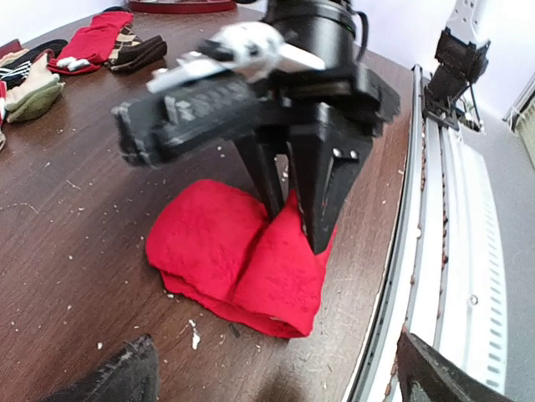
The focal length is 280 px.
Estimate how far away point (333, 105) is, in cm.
13.2
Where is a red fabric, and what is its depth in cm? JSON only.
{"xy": [252, 270], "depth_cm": 14.6}
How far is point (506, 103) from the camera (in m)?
0.512
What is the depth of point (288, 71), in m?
0.123
